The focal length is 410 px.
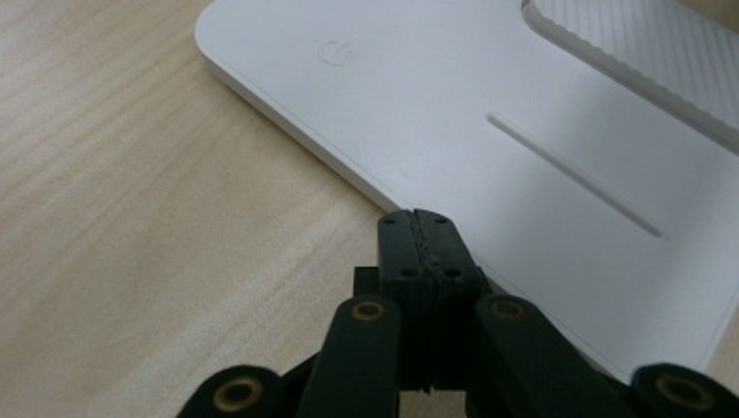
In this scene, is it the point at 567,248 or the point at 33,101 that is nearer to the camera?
the point at 567,248

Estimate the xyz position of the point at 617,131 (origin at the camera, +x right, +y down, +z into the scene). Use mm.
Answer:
(72, -23, 118)

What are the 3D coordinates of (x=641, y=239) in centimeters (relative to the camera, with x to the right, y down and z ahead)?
(7.2, 0.8, 10.6)

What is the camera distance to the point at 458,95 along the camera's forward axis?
0.119 m

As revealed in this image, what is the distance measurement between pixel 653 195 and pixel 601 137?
2.1 centimetres

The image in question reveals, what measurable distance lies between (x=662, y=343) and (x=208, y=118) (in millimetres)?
133

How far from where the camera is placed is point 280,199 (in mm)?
118

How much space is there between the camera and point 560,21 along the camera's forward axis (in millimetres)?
125

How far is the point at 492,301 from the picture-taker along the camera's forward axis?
0.233 ft

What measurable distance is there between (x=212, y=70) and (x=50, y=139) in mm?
51

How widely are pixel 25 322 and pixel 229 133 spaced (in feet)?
0.230

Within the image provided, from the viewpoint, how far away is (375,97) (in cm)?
11.8

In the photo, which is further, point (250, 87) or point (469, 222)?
point (250, 87)

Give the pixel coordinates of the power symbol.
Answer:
[333, 52]

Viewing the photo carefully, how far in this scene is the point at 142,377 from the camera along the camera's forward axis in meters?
0.096

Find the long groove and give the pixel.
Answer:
[573,174]

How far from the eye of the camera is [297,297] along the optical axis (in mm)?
106

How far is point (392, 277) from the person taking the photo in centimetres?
7.5

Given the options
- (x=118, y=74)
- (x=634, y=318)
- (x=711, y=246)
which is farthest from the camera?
(x=118, y=74)
